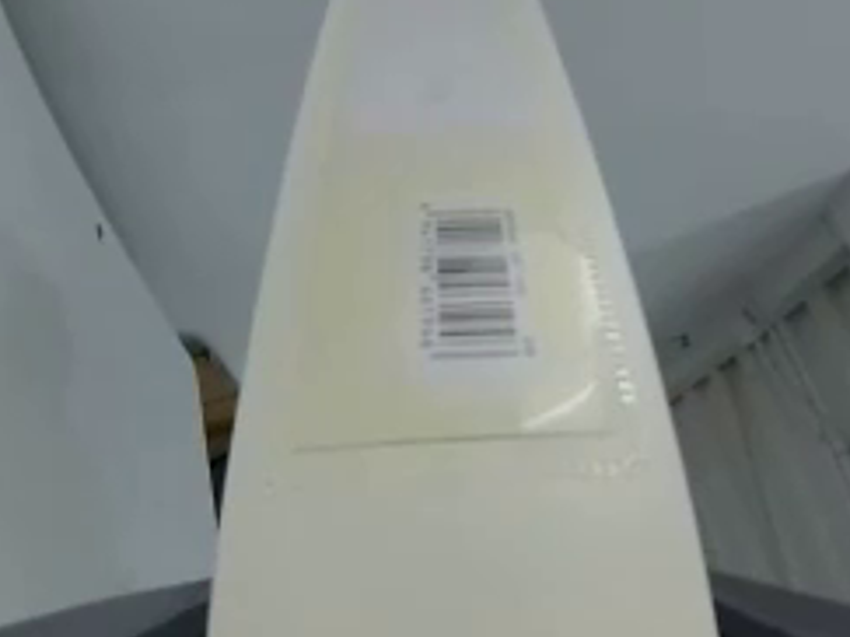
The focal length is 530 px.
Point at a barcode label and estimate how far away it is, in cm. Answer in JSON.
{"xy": [466, 250], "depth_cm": 10.9}
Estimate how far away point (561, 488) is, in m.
0.085
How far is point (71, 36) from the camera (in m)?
0.432
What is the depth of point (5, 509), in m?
0.243
